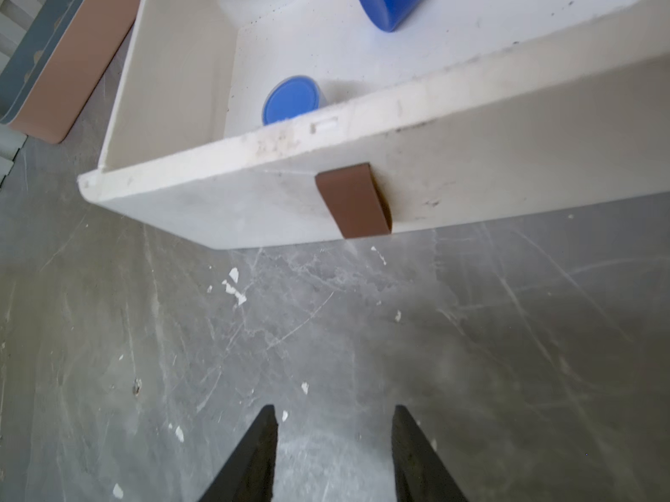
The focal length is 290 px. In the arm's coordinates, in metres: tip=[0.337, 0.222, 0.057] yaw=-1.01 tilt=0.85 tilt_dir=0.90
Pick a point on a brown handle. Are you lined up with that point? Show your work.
Brown handle: pixel (352, 201)
Where the gripper would land if lowered vertically: (363, 402)
Gap right in the image ~ 0.013 m, ignoring height (the point only appears left of the landing spot because of the viewpoint)
Gap up in the image ~ 0.067 m
Image right, in the arm's axes = (cos(yaw), sin(yaw)) = (cos(-1.01), sin(-1.01)) = (0.532, -0.847)
Image up, in the arm's axes = (-sin(yaw), cos(yaw)) = (0.847, 0.532)
Move = gap right * image right + gap up * image up = 0.013 * (0.532, -0.847) + 0.067 * (0.847, 0.532) = (0.064, 0.025) m
New position = tip + move = (0.337, 0.222) + (0.064, 0.025) = (0.401, 0.247) m
Distance to move = sqrt(0.064**2 + 0.025**2) = 0.069 m
Lined up (within 0.02 m)? 0.069 >= 0.02, so no
